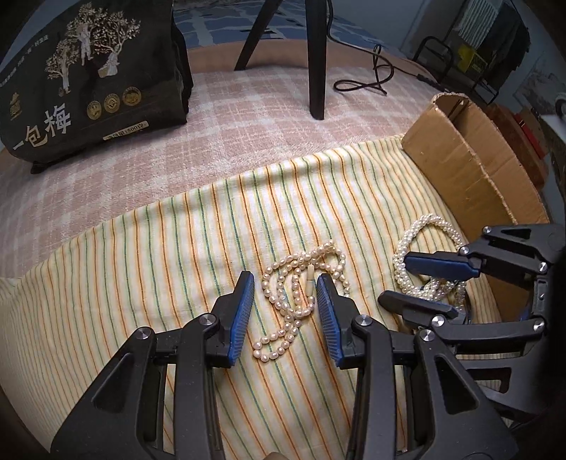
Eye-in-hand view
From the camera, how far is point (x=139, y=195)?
Roughly 0.129m.
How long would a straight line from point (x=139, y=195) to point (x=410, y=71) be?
Just about 0.508m.
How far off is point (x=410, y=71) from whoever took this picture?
Maybe 0.316m.
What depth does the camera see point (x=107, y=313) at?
The depth is 0.093m.
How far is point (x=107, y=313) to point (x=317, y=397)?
0.136m
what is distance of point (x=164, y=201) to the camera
I'd say 0.126m.
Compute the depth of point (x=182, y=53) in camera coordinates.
Point (x=182, y=53) sits about 0.131m away.
